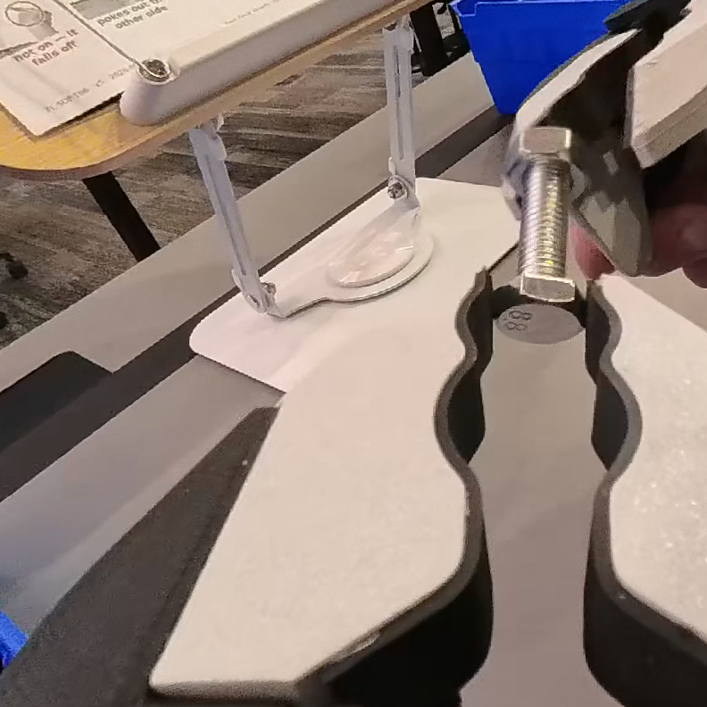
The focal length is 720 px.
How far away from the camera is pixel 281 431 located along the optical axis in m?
0.095

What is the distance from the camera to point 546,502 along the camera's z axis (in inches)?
11.66

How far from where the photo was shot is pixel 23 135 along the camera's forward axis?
0.338 meters

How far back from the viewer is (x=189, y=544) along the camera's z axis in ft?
0.270

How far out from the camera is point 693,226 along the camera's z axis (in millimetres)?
201

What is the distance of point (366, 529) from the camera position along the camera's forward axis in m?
0.079

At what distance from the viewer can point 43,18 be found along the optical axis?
14.04 inches

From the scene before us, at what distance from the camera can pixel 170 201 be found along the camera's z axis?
125.54 inches

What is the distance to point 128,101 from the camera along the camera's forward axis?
13.41 inches
